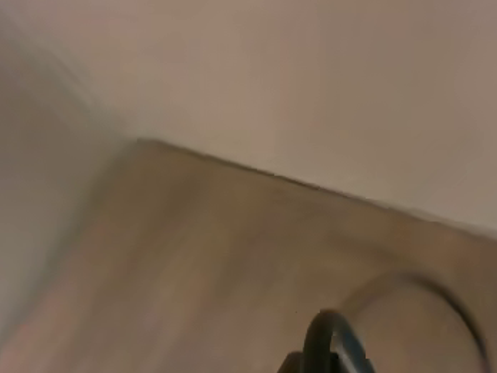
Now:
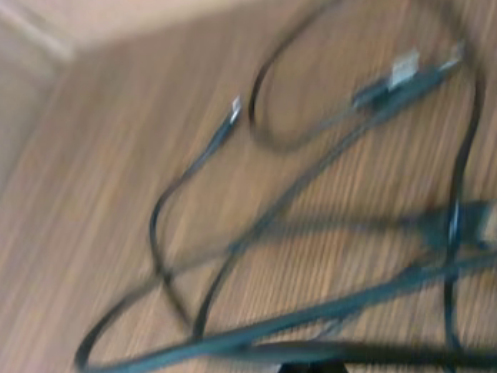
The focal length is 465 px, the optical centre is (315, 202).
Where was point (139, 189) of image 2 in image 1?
[205, 315]
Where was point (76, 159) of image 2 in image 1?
[140, 256]
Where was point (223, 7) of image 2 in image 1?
[287, 179]
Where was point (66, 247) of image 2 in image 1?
[134, 341]
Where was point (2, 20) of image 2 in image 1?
[80, 108]
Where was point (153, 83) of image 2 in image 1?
[218, 217]
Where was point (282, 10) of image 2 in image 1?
[337, 209]
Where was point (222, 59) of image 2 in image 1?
[283, 227]
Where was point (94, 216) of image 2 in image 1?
[162, 322]
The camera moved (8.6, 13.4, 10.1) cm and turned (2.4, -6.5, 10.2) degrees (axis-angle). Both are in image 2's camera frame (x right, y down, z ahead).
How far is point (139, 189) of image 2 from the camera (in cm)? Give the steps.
Same point in image 1: (205, 315)
Lens distortion: small
Corrected for the turn = (205, 315) rotated by (-2.4, 6.5, -10.2) degrees = (281, 347)
Disparity in y = 347 − 189 = 158 px
Pixels from centre = 347 − 202 = 145 px
Depth = (focal length × move down − pixels from centre × move ahead) / disparity = (465 × 13.4 − 145 × 10.1) / 158 = (6231 − 1464.5) / 158 = 4766.5 / 158 = 30.2 cm
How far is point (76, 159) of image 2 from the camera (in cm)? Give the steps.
Same point in image 1: (140, 256)
Lens distortion: small
Corrected for the turn = (140, 256) rotated by (-2.4, 6.5, -10.2) degrees = (210, 298)
Disparity in y = 298 − 159 = 139 px
Pixels from centre = 298 − 202 = 96 px
Depth = (focal length × move down − pixels from centre × move ahead) / disparity = (465 × 13.4 − 96 × 10.1) / 139 = (6231 − 969.6) / 139 = 5261.4 / 139 = 37.9 cm
